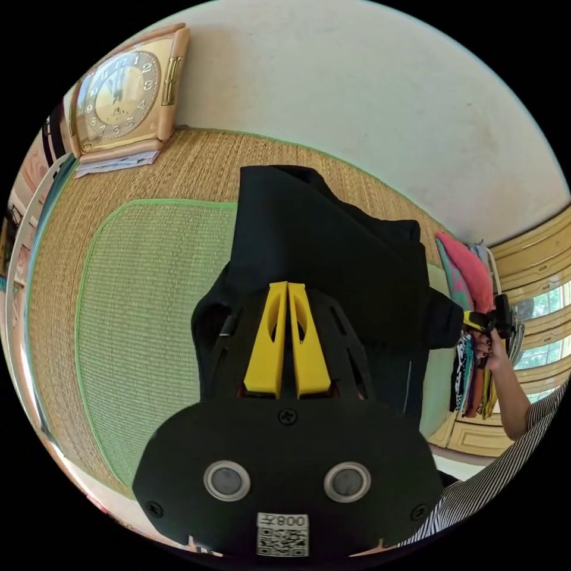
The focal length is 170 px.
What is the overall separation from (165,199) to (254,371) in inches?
13.29

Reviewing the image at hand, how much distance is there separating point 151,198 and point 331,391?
391mm

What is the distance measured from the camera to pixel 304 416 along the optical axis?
4.7cm

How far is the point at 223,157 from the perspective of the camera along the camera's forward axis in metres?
0.283

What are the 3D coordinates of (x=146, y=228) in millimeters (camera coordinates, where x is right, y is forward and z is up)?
(-247, 216, 110)

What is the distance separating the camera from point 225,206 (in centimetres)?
26.6

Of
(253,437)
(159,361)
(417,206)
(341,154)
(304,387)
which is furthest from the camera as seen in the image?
(417,206)

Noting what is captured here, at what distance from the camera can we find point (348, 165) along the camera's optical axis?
0.407 meters

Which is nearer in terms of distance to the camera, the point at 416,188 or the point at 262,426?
the point at 262,426

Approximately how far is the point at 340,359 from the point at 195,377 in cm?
23.2

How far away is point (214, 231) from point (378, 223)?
0.356 meters

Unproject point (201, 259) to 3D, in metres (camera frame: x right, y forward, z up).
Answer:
(-0.135, 0.241, 0.050)

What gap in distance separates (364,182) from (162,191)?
52.6cm

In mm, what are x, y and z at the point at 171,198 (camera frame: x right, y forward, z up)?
(-214, 236, 170)

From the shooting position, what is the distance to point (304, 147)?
359mm

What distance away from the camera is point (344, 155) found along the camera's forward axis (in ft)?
1.261

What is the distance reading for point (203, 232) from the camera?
0.247 metres

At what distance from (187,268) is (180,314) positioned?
72 millimetres

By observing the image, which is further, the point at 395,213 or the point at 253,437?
the point at 395,213

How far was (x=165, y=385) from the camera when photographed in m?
0.189

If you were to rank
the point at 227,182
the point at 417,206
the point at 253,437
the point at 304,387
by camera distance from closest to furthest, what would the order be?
the point at 253,437 → the point at 304,387 → the point at 227,182 → the point at 417,206

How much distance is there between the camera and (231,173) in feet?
0.921

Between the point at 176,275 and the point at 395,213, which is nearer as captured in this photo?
the point at 176,275
